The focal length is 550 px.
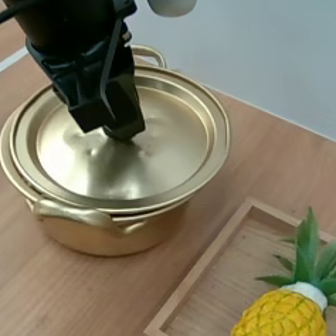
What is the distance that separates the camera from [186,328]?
1.273ft

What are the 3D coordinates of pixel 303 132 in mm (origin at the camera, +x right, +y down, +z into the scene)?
(142, -36, 573)

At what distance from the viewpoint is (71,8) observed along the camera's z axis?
322 millimetres

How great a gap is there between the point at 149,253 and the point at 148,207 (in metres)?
0.075

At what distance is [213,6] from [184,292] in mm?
303

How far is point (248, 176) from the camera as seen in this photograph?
521 mm

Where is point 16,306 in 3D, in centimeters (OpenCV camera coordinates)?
(-11.1, 10.2, 40.4)

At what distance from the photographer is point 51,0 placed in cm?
31.4

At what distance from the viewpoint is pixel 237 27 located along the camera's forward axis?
55.9 cm

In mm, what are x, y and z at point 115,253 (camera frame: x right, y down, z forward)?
(-41, 67, 433)

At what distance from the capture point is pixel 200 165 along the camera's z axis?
422 millimetres

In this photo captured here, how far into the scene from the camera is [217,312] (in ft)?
1.308

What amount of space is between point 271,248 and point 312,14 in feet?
0.716

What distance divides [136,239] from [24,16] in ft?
0.578

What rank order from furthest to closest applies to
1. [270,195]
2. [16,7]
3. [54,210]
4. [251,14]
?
[251,14] > [270,195] > [54,210] > [16,7]

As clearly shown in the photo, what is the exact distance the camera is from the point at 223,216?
0.483 meters

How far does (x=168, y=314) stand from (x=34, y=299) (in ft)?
0.340

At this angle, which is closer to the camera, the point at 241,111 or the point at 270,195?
the point at 270,195

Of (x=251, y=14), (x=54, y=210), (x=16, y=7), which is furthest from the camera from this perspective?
(x=251, y=14)

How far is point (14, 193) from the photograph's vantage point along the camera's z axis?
0.488 metres

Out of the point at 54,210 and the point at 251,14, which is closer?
the point at 54,210

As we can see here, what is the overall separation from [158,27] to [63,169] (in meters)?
0.263

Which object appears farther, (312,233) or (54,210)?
(312,233)
